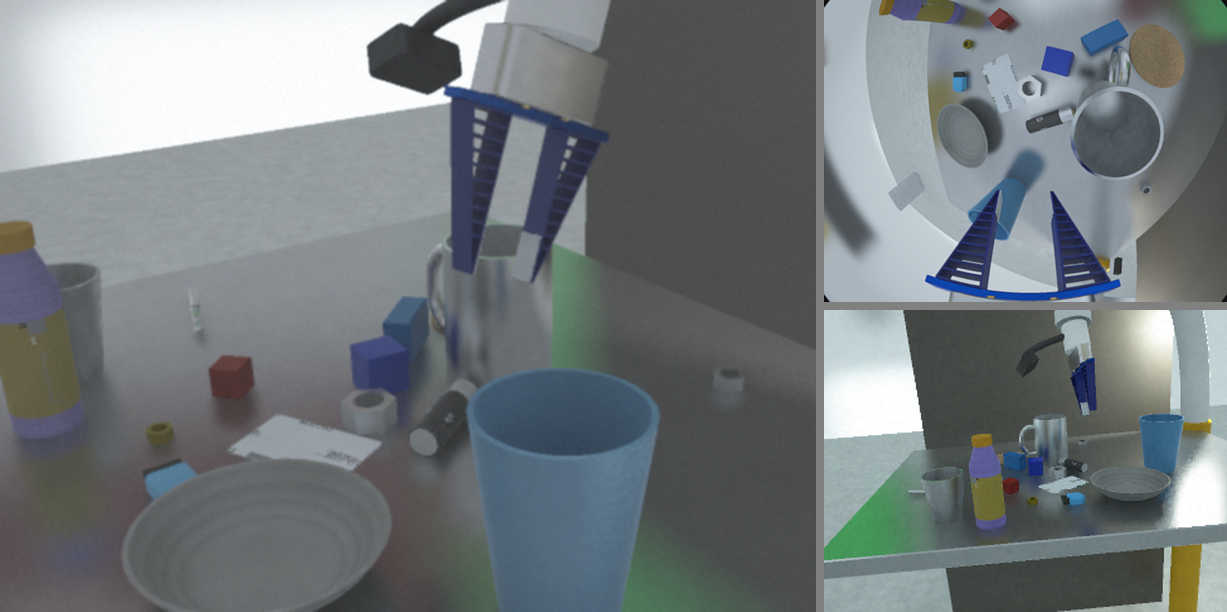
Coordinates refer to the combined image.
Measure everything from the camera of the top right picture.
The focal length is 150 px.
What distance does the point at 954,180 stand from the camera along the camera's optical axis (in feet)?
1.337

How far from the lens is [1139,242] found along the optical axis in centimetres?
41.9

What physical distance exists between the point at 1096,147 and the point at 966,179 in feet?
1.083

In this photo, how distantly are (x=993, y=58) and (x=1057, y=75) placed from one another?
4.14 inches

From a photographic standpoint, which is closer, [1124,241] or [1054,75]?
[1054,75]

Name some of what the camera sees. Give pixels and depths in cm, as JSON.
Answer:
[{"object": "battery", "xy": [1050, 119], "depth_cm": 20.1}, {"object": "cup", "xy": [1008, 208], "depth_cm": 24.4}, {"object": "cube", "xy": [1057, 61], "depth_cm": 15.2}, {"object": "card", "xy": [1003, 84], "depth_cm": 22.1}, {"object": "mug", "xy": [1116, 125], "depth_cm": 18.3}, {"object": "block", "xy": [1104, 37], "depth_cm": 11.6}]

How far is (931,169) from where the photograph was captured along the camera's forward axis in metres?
2.025

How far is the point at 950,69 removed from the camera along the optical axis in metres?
0.241

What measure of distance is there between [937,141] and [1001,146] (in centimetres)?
20.2

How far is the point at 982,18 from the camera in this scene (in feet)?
0.573

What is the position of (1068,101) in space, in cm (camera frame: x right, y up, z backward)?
(6.0, 6.8, -19.9)

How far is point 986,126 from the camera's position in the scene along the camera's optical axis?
0.893 feet

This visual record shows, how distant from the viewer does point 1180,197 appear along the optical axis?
30.1 centimetres

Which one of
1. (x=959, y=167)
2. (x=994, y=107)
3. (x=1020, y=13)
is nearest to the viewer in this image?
(x=1020, y=13)

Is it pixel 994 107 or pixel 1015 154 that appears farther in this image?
pixel 1015 154

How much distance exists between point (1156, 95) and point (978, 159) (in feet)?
1.062

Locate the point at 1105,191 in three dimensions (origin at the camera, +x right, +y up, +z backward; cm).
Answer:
(14.3, -7.2, -24.1)

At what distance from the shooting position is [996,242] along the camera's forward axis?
240.7cm
